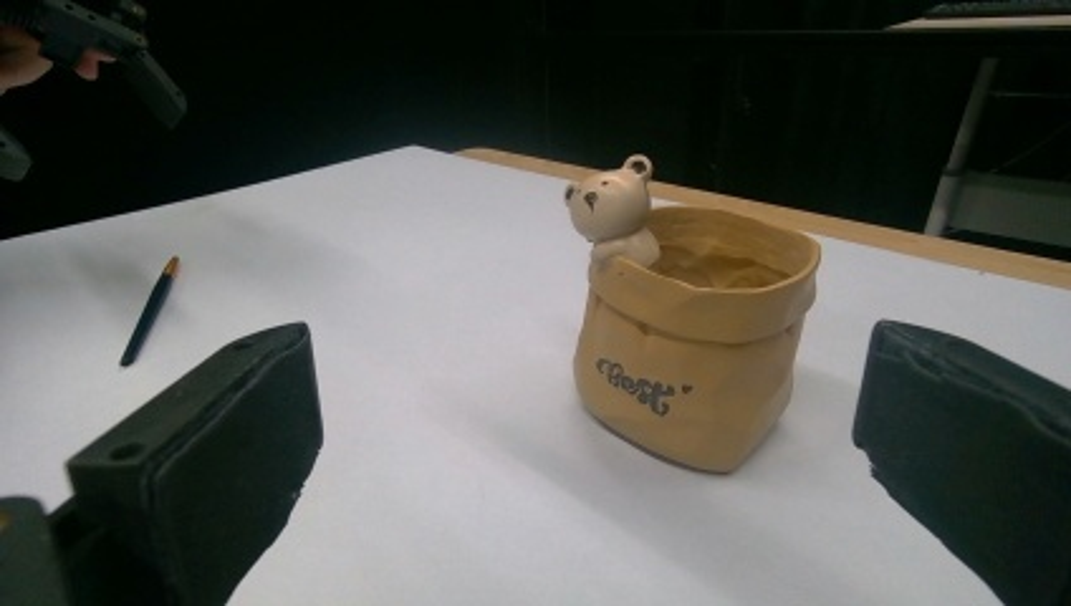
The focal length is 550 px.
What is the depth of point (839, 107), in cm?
156.5
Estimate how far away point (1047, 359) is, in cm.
25.3
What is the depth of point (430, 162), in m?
0.615
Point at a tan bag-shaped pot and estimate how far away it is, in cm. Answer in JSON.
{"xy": [688, 347], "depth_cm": 17.6}
